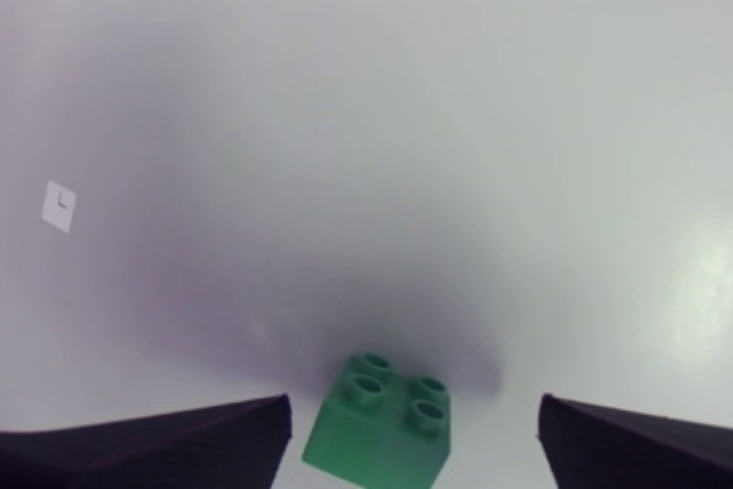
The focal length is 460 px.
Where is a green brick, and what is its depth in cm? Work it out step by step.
Pixel: (379, 429)
Opposite edges: (322, 401), (448, 455)
Span in pixels = √((448 - 322)² + (455 - 401)²) = 137 px
True span ≈ 3.1 cm
Depth = focal length × true span / span in pixels = 460 × 3.1 / 137 = 10.4 cm
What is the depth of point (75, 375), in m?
0.140
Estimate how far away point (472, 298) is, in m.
0.125
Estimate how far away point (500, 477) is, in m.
0.135
